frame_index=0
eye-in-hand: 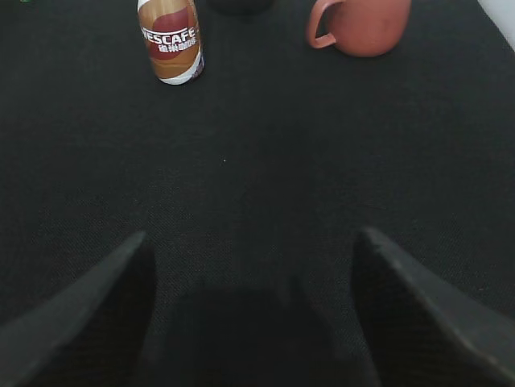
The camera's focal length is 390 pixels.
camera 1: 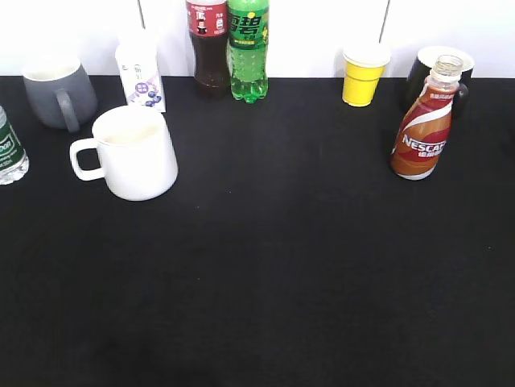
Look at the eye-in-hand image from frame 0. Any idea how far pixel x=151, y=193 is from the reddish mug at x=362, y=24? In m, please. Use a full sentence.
The 3D distance between pixel x=151, y=193 and the reddish mug at x=362, y=24 comes to 0.185 m.

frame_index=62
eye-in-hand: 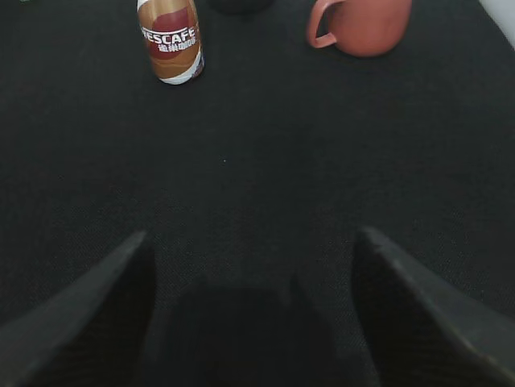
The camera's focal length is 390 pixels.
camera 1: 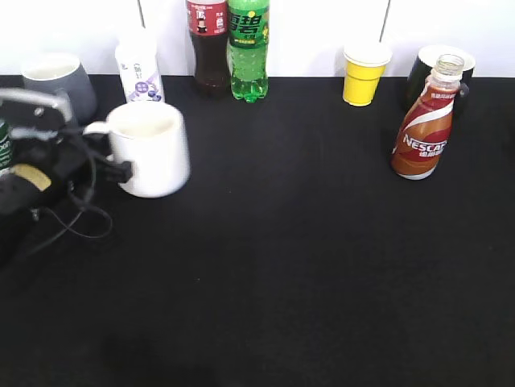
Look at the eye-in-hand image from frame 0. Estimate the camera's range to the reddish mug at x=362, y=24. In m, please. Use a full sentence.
Relative to the camera, the reddish mug at x=362, y=24 sits at a depth of 0.279 m.

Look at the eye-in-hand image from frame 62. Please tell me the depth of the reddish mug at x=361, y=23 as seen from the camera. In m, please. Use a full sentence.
The distance from the camera to the reddish mug at x=361, y=23 is 0.279 m.

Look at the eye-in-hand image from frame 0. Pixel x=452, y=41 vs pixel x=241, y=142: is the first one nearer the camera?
no

